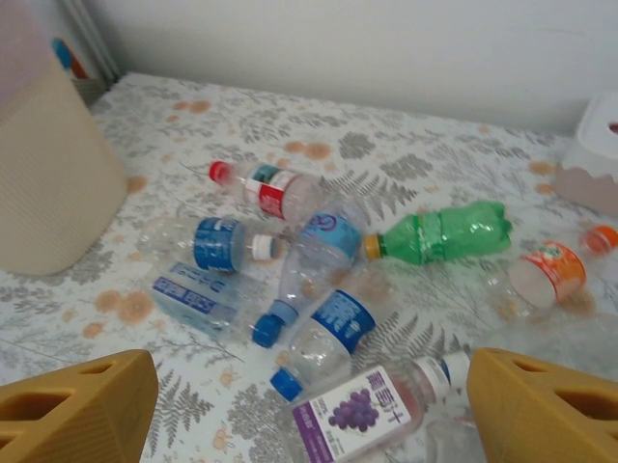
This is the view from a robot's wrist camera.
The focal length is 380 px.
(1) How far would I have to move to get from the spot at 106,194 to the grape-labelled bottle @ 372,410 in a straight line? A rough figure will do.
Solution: Approx. 0.44 m.
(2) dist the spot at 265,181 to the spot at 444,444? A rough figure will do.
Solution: Approx. 0.34 m.
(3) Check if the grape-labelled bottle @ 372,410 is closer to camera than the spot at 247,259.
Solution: Yes.
